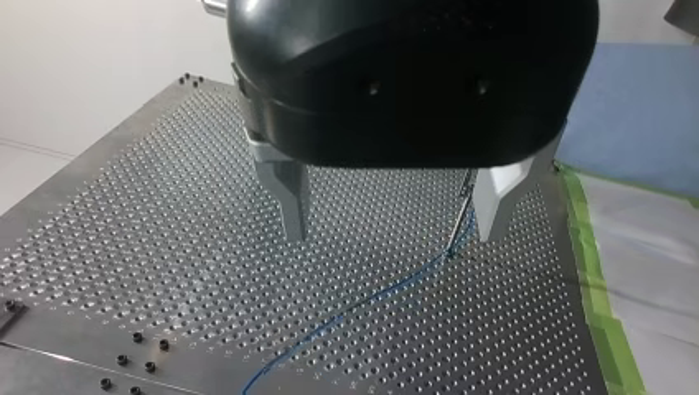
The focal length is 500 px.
[request] What's the depth of the bench at (167, 204) in this frame? (Unit: mm) A rough figure will do.
[reply] approximately 727 mm
[request] Which is further into the scene, the surface at (574, 366) or the surface at (652, 127)?
[reply] the surface at (652, 127)
[request] Of the post at (460, 216) and the surface at (317, 369), which sits deeper in the scene?
[reply] the post at (460, 216)
[request] How far away from the viewer does the surface at (18, 198) sit? (Unit: mm) A rough figure will do.
[reply] approximately 1737 mm
[request] Which is farther from the spot the photo was taken from, the surface at (46, 162) or the surface at (117, 362)?
[reply] the surface at (46, 162)
[request] Tell me if the surface at (183, 165) is beyond 410 mm from the camera. Reply YES or NO.
[reply] YES
